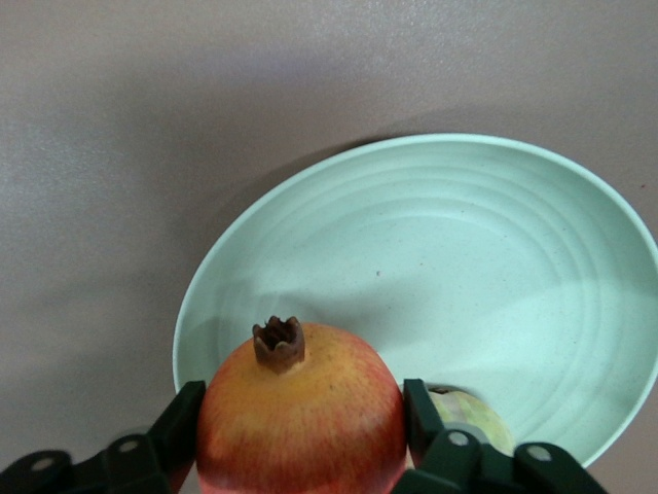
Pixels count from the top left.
<question>Check: the spot at (129,454) nearer than 20 centimetres to camera?</question>
<answer>yep</answer>
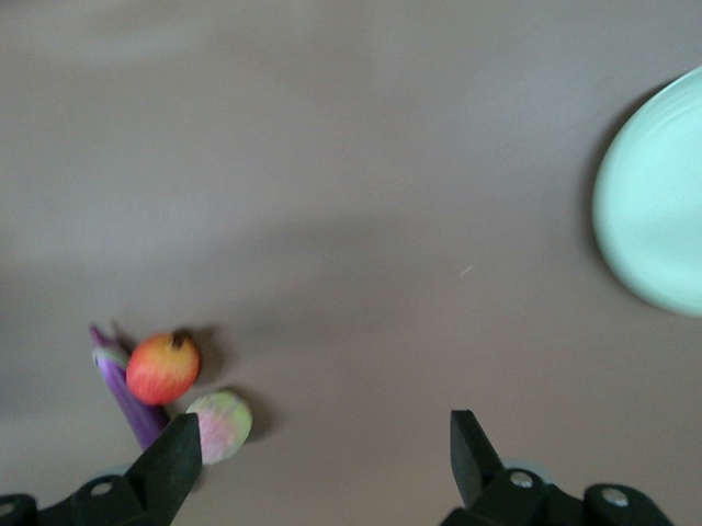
<question>Check: the spot at (71,158) nearer than 100 centimetres to camera?</question>
<answer>yep</answer>
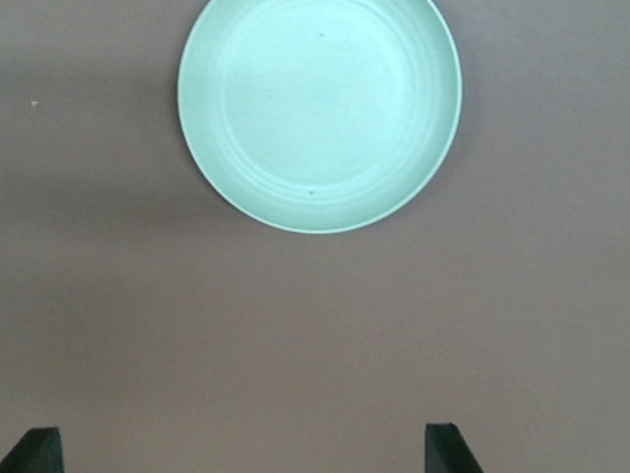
<question>Check: the spot at (156,415) nearer than 50 centimetres to camera?</question>
<answer>nope</answer>
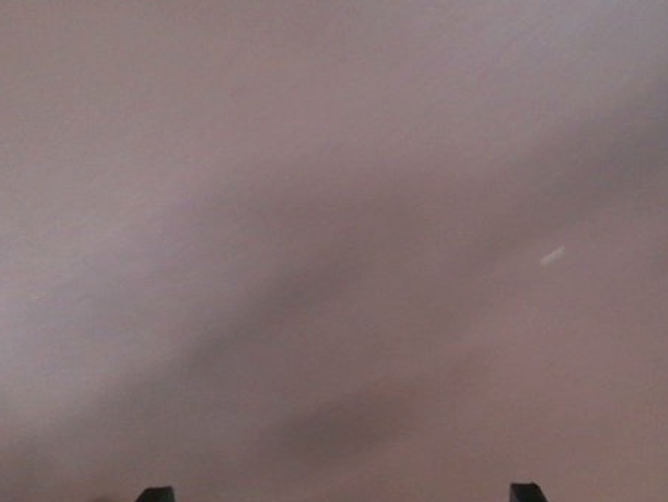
<question>Check: the spot at (494,264) nearer than 14 centimetres to camera?</question>
<answer>nope</answer>
